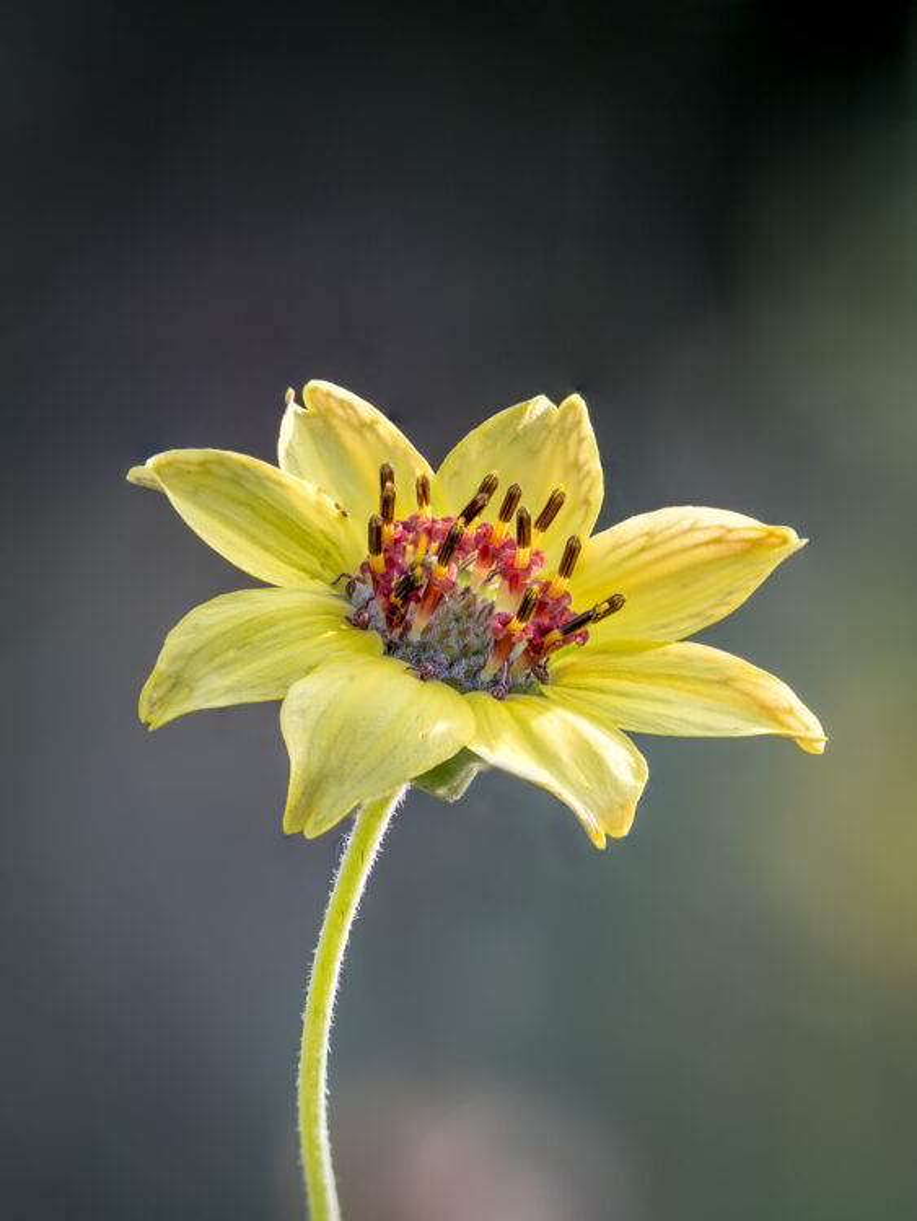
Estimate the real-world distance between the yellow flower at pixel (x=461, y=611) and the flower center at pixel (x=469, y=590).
approx 0.2 centimeters
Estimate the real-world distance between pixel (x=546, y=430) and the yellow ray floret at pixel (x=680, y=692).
approx 2.2 centimeters
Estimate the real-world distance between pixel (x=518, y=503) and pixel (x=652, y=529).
approx 0.9 centimeters
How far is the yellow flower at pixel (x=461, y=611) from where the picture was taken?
Depth: 9.8 centimeters.
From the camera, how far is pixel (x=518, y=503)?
Approximately 10.7 centimeters.
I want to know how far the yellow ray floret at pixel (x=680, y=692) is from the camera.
It's 9.4 centimeters away.
